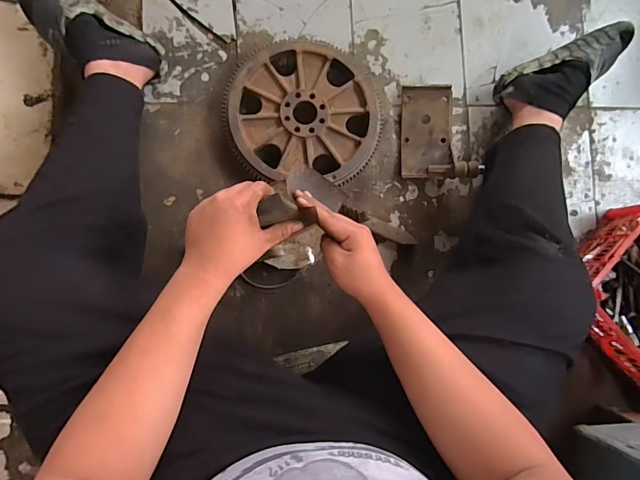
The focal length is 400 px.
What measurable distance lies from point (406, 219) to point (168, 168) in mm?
502

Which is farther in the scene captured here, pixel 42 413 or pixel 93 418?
pixel 42 413

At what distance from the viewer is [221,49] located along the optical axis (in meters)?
0.822

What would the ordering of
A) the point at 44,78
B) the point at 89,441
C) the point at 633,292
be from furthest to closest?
the point at 633,292 → the point at 44,78 → the point at 89,441

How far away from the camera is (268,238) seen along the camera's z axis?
1.637ft

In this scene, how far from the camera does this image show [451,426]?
43.9 cm

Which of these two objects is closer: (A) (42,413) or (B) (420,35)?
(A) (42,413)

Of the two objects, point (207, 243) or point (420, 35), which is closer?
point (207, 243)

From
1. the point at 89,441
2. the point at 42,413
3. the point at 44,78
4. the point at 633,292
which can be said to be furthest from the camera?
the point at 633,292

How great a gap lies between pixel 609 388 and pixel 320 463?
2.525 feet

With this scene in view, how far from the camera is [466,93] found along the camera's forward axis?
0.884 m

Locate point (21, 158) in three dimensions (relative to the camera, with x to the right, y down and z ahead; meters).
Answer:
(-0.576, -0.156, 0.766)

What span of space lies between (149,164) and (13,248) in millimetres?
361

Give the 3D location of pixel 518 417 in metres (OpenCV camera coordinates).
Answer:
(0.211, 0.189, 0.434)

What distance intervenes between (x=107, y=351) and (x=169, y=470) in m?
0.152

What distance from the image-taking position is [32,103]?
0.770m

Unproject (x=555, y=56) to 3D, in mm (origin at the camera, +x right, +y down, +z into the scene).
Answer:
(470, -366, 814)

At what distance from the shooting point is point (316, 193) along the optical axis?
1.877 feet

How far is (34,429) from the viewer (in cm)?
43.1

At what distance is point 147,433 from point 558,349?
0.527 metres

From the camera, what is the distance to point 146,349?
1.362ft

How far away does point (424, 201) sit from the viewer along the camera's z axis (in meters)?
0.862

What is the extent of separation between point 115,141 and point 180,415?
0.438 m
